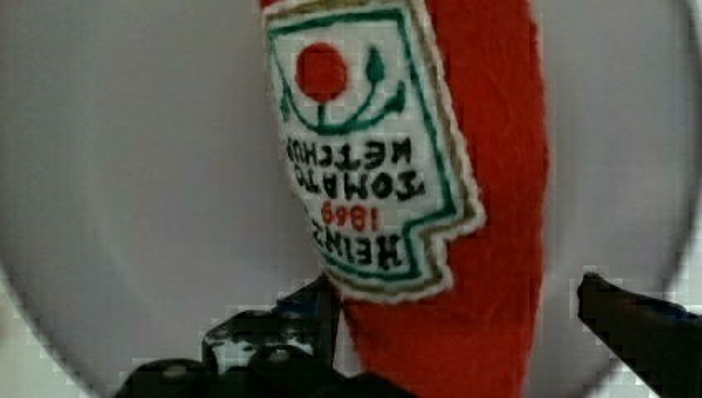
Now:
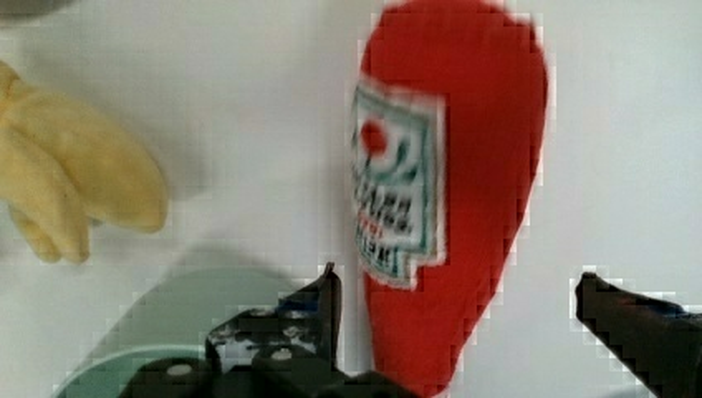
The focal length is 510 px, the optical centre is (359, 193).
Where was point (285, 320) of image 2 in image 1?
on the gripper
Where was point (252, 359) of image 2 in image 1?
on the gripper
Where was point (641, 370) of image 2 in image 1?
on the gripper
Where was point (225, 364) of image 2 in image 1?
on the gripper
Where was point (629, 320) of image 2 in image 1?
on the gripper
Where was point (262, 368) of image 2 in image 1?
on the gripper
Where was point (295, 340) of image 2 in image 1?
on the gripper
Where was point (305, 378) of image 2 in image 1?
on the gripper
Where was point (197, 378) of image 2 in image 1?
on the gripper
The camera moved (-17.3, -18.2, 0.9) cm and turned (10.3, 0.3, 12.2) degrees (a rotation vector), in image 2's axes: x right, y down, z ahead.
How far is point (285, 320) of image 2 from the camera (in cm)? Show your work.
In image 1: it moves with the camera, so can't triangulate
Depth ~ 12.0 cm
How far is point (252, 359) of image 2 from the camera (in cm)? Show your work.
In image 1: it moves with the camera, so can't triangulate
Depth ~ 10.2 cm
